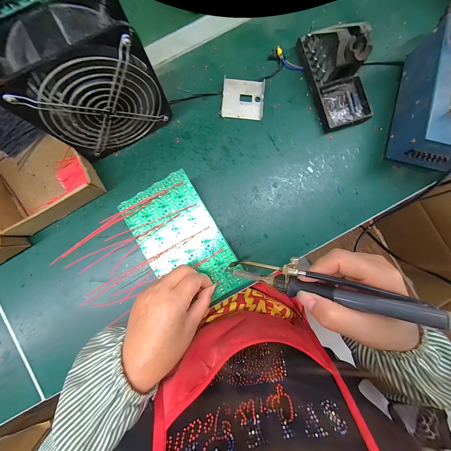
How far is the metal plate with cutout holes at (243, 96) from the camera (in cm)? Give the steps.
Opposite edges: (222, 97), (263, 101)
Actual span ≈ 7.1 cm
Span in the image = √((263 − 222)² + (101 − 97)²) = 41 px
Focal length ≈ 190 px
Depth = focal length × actual span / span in the image = 190 × 7.1 / 41 = 32.9 cm
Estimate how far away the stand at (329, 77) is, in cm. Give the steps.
Opposite edges: (335, 25), (335, 131)
Actual span ≈ 16.3 cm
Span in the image = 131 − 25 = 106 px
Depth = focal length × actual span / span in the image = 190 × 16.3 / 106 = 29.2 cm
